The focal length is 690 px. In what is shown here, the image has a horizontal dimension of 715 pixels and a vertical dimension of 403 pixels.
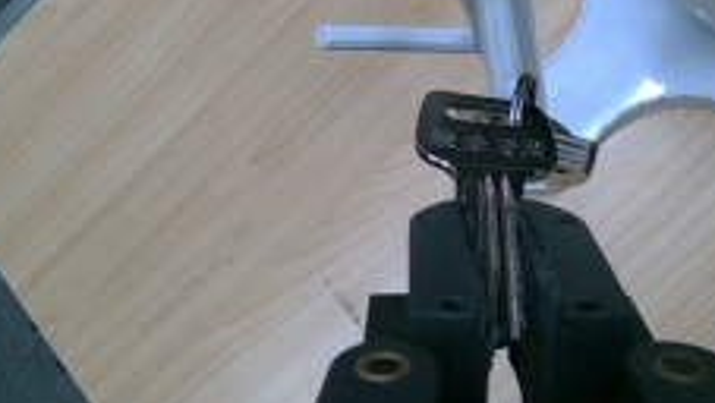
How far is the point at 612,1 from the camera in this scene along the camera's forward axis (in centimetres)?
33.0

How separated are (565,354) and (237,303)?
0.319 meters

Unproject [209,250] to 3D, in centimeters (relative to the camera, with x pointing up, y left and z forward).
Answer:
(-2.7, 8.1, 38.8)

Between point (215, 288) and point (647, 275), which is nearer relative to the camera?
point (647, 275)

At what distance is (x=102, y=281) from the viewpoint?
15.94 inches

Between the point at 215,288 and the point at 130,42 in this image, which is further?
the point at 130,42

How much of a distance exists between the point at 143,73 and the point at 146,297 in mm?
132

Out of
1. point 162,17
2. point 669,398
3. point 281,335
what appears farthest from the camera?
point 162,17

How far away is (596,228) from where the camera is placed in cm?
32.7

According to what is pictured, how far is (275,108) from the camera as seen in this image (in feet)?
1.278

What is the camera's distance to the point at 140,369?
389 mm

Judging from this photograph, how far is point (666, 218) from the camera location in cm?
31.8

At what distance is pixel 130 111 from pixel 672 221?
30.7 cm

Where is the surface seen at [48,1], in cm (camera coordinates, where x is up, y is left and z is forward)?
(12.4, 19.0, 44.7)

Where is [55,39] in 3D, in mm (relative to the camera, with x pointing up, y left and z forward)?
(99, 184, 441)

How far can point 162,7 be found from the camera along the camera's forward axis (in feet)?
1.384

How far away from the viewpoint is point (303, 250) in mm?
372

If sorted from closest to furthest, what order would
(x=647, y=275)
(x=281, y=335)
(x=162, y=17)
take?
(x=647, y=275) < (x=281, y=335) < (x=162, y=17)

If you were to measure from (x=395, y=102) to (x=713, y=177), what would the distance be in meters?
0.165

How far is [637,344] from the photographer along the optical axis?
0.073 metres

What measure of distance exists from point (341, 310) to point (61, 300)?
171mm

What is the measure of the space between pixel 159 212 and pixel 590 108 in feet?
0.799

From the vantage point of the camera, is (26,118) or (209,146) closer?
(209,146)
